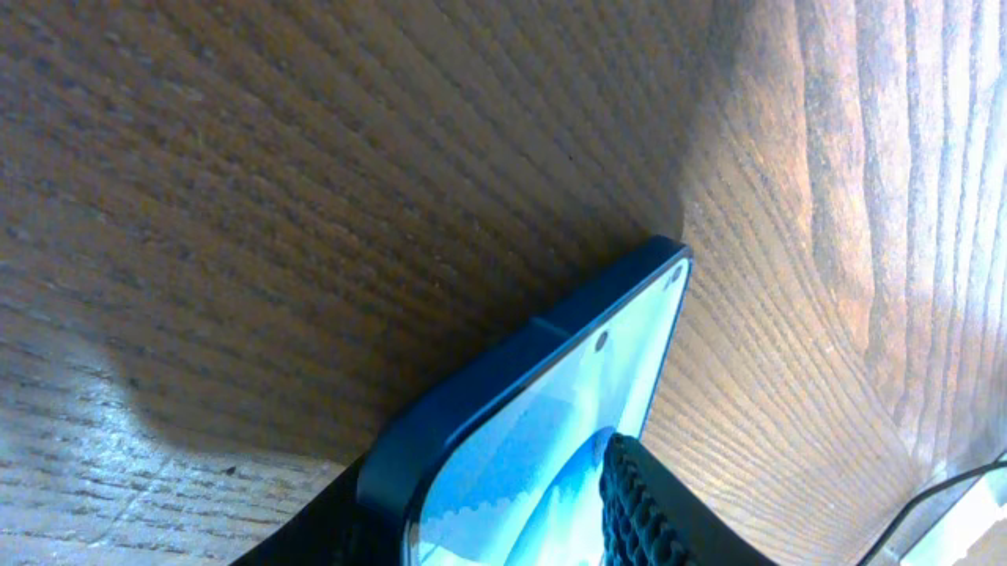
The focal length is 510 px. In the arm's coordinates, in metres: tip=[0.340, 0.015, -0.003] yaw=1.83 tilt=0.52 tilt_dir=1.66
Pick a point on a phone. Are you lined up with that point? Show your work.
Phone: at (480, 472)
Going straight down, the gripper lands at: (501, 464)
Offset right in the picture ≈ -0.009 m
Offset up in the picture ≈ 0.013 m
Picture right, in the arm's axes = (cos(yaw), sin(yaw)) = (cos(1.83), sin(1.83)) = (-0.256, 0.967)
Picture up, in the arm's axes = (-sin(yaw), cos(yaw)) = (-0.967, -0.256)
Move = offset right × picture right + offset up × picture up = -0.009 × (-0.256, 0.967) + 0.013 × (-0.967, -0.256) = (-0.010, -0.012) m
Goal = tip + move = (0.340, 0.015) + (-0.010, -0.012) = (0.330, 0.003) m
Distance to move = √((-0.010)² + (-0.012)²) = 0.016 m
Lined up (within 0.02 m)? 0.016 < 0.02, so yes
